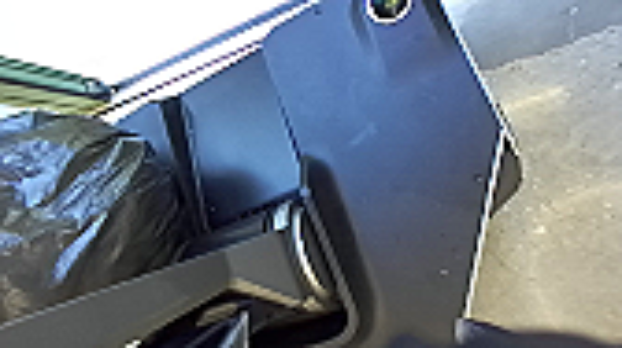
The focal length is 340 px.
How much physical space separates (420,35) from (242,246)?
30.9 centimetres

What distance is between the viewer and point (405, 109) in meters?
0.39

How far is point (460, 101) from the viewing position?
37.3 cm

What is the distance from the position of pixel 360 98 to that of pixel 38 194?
1.167ft

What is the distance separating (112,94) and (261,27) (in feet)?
1.48

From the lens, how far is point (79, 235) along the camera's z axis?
12.64 inches

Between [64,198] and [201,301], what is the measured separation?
20.0 cm

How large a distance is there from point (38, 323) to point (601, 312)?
2.597 feet

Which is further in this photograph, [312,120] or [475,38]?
[475,38]

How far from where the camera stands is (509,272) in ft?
2.02

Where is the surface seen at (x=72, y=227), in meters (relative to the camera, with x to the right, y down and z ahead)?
(-0.228, 0.052, 0.321)

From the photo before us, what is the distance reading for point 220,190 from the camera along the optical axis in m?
0.51

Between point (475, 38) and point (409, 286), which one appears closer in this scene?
point (409, 286)

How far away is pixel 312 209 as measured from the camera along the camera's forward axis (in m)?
0.38

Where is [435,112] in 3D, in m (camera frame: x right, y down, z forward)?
(0.143, -0.070, 0.383)

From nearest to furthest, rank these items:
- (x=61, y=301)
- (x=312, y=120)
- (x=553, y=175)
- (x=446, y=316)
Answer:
(x=61, y=301)
(x=446, y=316)
(x=312, y=120)
(x=553, y=175)

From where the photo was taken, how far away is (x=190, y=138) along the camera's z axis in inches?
21.28

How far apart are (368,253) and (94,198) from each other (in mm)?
297

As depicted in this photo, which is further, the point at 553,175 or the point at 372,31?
the point at 553,175

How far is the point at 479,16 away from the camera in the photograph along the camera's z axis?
2.034 ft

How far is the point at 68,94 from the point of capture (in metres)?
0.90

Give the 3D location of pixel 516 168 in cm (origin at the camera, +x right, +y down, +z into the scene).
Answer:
(23.1, -0.6, 37.3)

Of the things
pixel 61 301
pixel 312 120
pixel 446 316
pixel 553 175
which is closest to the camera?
pixel 61 301
